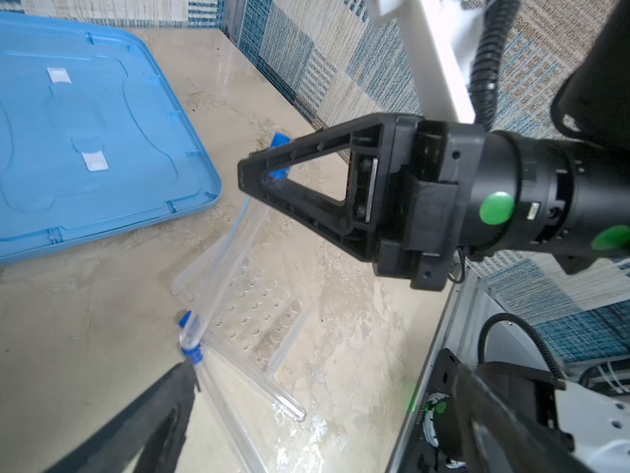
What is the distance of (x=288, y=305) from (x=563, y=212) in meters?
0.285

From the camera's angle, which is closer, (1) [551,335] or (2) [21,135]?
(2) [21,135]

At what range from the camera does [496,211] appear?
0.388 feet

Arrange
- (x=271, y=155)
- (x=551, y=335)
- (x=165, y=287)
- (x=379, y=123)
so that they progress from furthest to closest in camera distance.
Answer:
(x=551, y=335) > (x=165, y=287) > (x=271, y=155) > (x=379, y=123)

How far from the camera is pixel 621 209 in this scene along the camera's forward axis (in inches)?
4.47

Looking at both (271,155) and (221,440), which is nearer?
(271,155)

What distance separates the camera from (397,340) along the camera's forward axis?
15.26 inches

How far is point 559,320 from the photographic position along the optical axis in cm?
49.5

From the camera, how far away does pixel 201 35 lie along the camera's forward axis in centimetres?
54.0

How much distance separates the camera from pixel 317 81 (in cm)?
56.8

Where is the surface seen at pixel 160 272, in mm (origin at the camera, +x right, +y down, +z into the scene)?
(-169, 36, 299)

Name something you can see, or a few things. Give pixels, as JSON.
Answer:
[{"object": "clear tube rack", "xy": [256, 302]}, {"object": "tilted blue-capped test tube", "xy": [243, 237]}]

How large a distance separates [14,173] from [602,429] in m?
0.580

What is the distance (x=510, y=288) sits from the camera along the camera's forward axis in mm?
523

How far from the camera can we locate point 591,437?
0.208 m

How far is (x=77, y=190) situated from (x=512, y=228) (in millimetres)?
395

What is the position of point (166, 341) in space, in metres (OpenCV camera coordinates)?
(-0.146, 0.096, 0.272)

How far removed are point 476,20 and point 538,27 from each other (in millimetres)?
362
